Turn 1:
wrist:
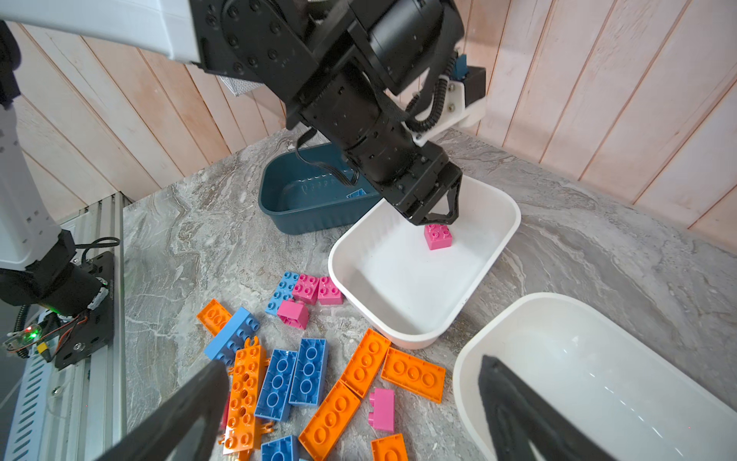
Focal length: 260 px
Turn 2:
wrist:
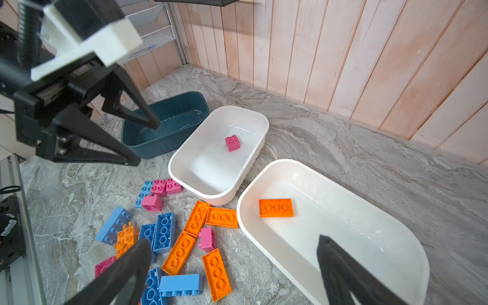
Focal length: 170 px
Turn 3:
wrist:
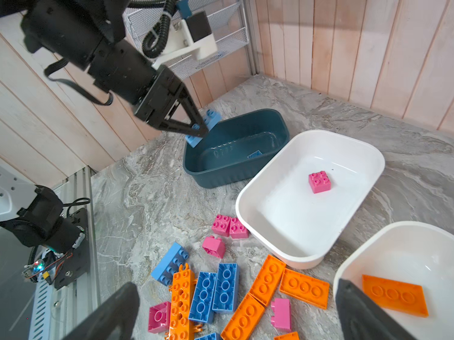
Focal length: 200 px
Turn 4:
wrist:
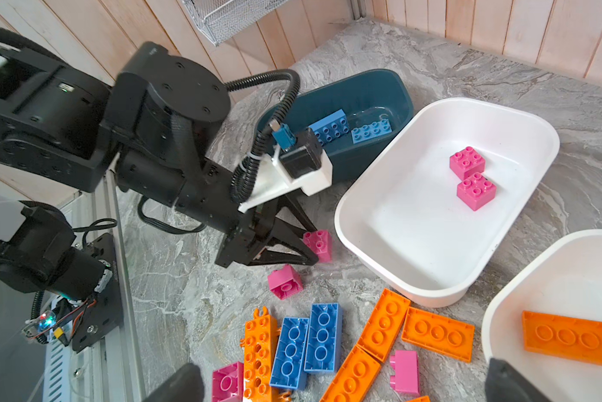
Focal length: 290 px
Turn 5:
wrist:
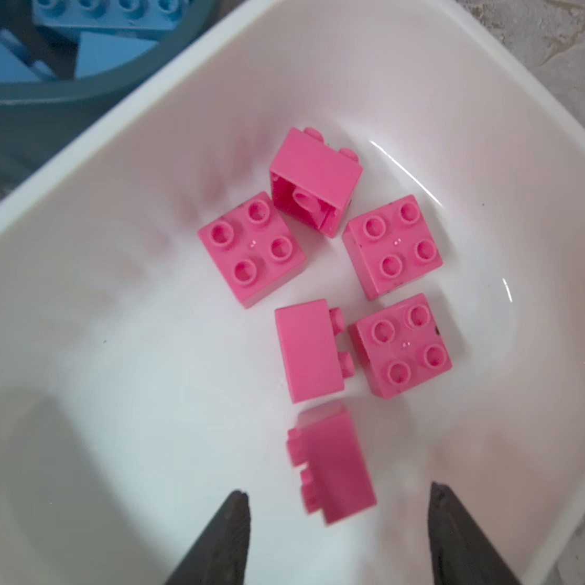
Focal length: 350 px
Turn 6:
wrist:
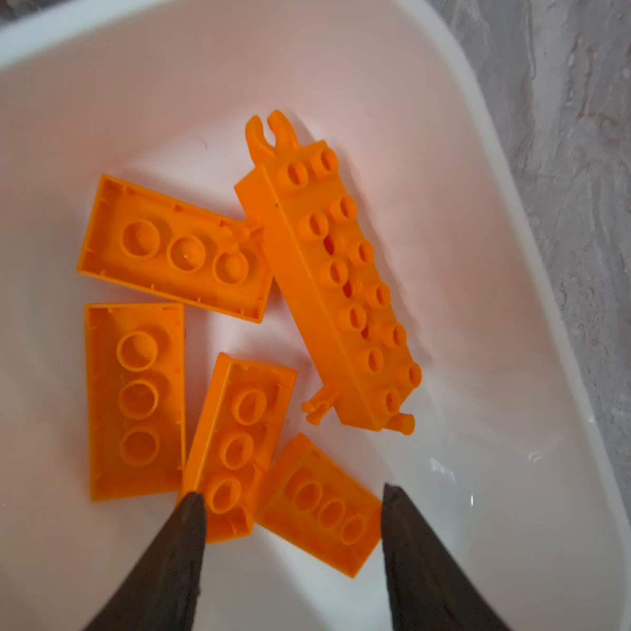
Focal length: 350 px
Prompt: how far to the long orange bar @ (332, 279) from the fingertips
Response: 6.8 cm

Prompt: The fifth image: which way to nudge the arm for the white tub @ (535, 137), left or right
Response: Right

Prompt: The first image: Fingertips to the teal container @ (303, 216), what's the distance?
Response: 32.5 cm

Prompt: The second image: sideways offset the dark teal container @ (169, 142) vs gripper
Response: Left by 16.3 cm

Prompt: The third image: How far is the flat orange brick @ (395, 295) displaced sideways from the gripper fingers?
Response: Right by 20.4 cm

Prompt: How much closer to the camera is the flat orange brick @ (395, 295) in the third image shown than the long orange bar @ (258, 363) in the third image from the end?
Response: 6.0 cm

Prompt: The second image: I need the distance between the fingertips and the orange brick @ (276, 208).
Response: 26.4 cm

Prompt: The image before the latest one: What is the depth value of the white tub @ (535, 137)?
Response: 11.7 cm

